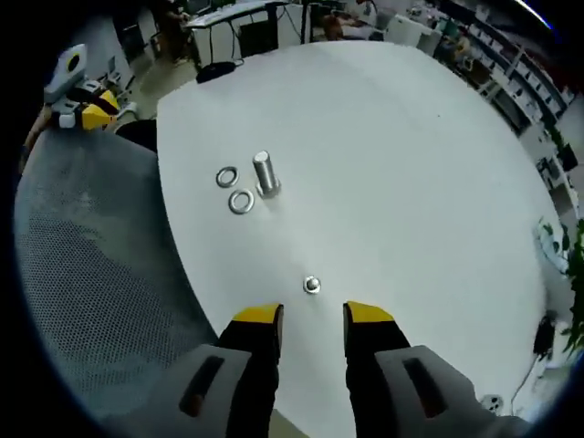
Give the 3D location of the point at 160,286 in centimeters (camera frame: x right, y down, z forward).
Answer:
(-19.3, 8.8, 19.1)

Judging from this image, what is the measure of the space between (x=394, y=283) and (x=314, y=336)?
116 mm

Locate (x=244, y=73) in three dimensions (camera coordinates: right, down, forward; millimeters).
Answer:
(-160, -380, 379)

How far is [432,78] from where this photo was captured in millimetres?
447

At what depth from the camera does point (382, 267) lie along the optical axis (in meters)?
0.221

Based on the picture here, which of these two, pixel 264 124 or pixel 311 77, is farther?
pixel 311 77

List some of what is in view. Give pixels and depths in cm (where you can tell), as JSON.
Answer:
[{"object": "white table", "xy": [383, 146], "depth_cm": 29.1}, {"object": "smaller bolt", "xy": [312, 286], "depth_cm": 21.2}, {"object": "metal threaded stud", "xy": [265, 173], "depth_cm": 20.7}, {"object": "grey mesh chair", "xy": [82, 274]}]

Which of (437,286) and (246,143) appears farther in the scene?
(246,143)

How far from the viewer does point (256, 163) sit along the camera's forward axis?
190 mm

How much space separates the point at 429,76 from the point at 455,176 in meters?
0.510

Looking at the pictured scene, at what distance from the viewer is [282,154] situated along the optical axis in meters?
0.276

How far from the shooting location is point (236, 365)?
0.053m

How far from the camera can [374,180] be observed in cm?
26.5

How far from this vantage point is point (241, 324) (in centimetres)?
8.1

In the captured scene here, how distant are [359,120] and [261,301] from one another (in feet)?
1.082

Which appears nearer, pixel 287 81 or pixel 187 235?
pixel 187 235

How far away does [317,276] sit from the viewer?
0.216 meters

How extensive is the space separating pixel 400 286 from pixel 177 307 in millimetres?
287
